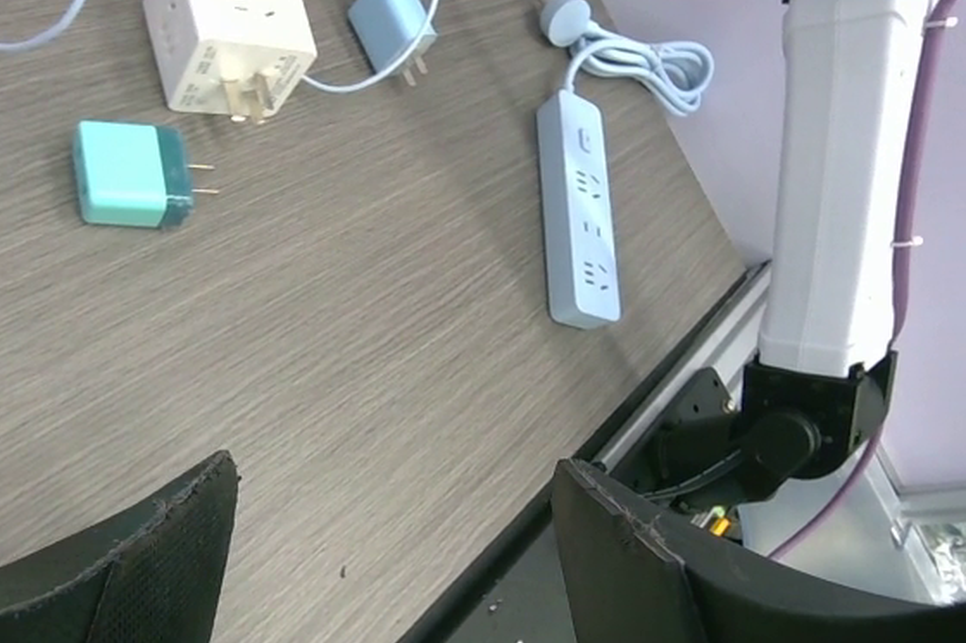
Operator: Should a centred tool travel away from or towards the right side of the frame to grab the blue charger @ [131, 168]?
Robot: away from
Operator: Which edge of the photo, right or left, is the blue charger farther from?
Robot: right
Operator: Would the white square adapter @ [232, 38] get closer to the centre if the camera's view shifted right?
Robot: no
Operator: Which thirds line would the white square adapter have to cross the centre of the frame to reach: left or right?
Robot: right
